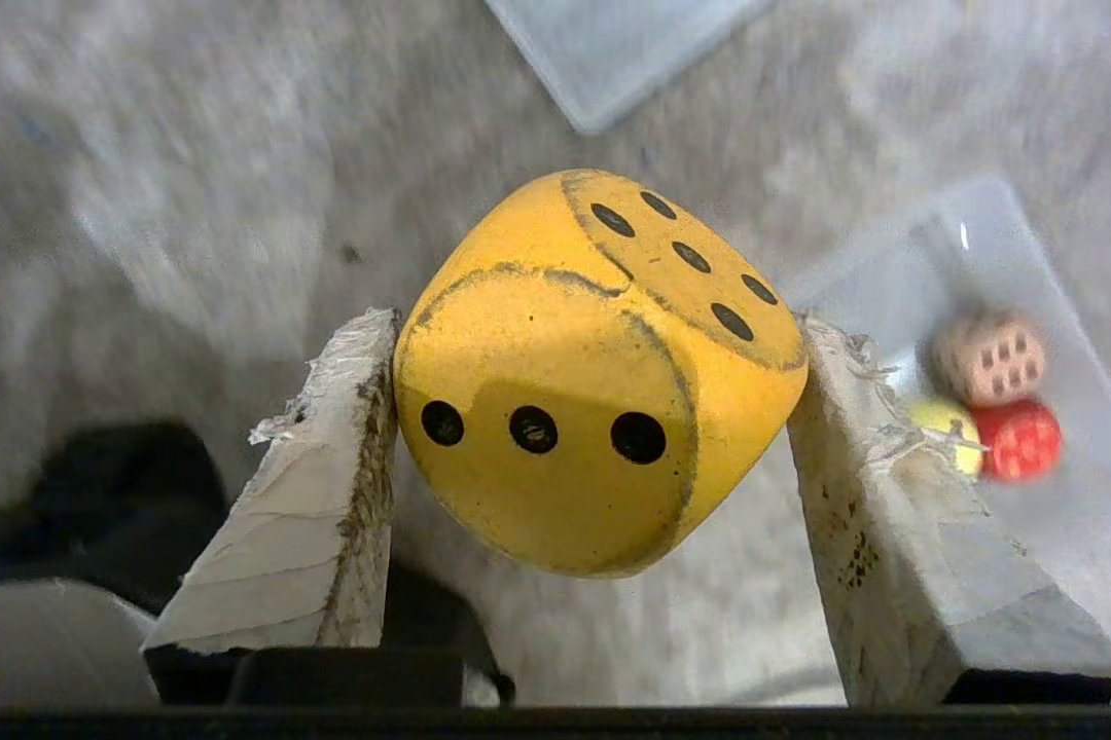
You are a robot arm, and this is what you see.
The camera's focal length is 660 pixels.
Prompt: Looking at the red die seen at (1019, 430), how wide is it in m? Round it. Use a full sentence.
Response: The span of the red die seen at (1019, 430) from edge to edge is 0.05 m.

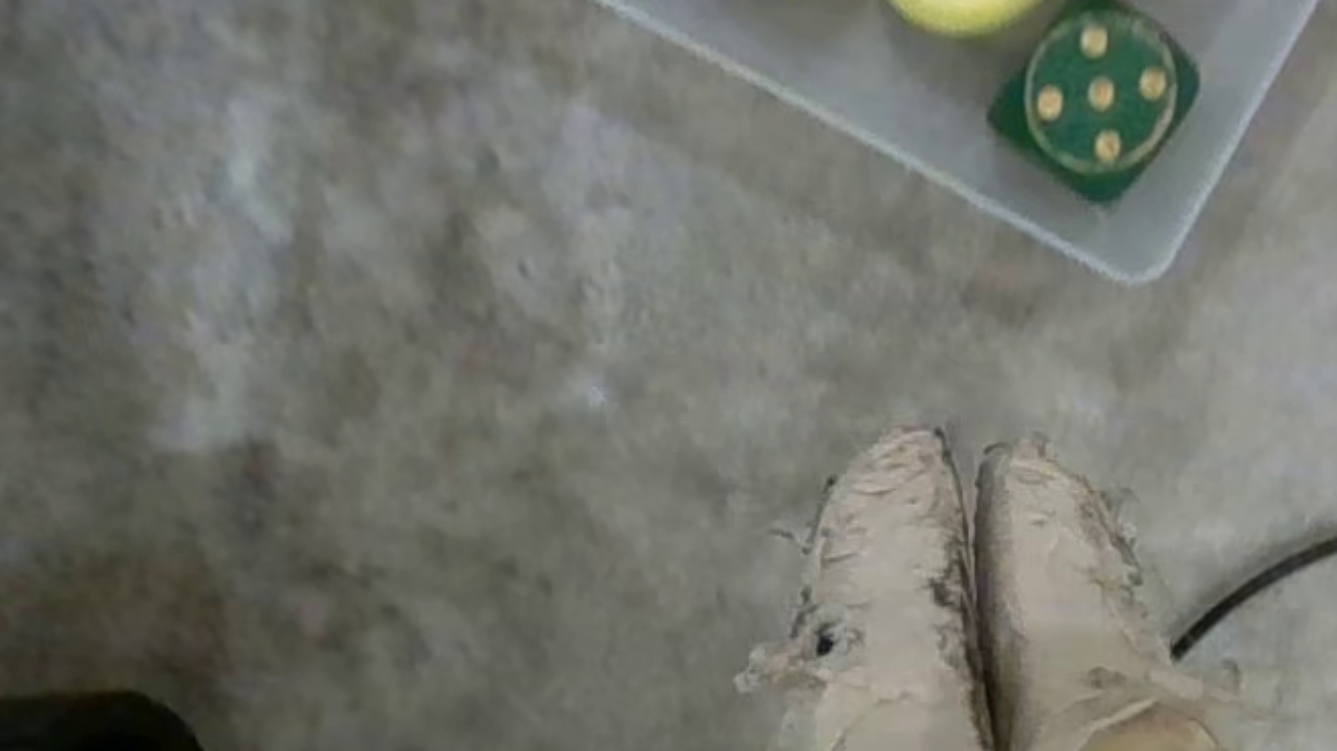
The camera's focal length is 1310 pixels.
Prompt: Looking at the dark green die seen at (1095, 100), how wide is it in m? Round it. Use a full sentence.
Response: The span of the dark green die seen at (1095, 100) from edge to edge is 0.05 m.

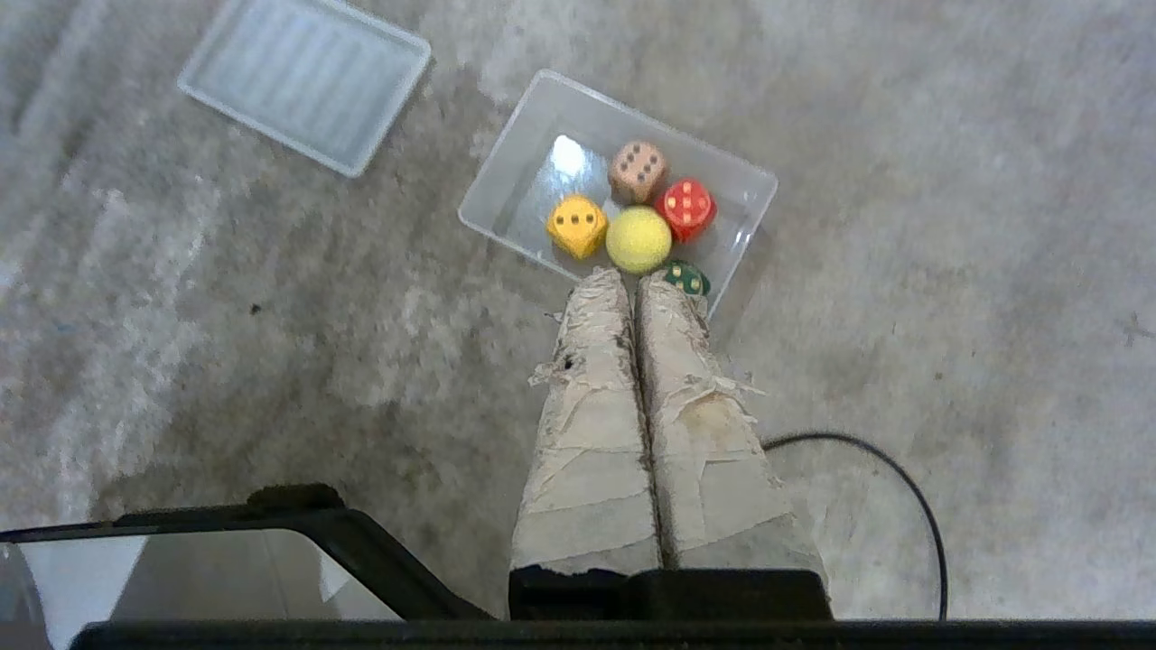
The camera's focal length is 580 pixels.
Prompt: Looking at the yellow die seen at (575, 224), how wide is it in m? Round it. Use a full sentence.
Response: The span of the yellow die seen at (575, 224) from edge to edge is 0.06 m.

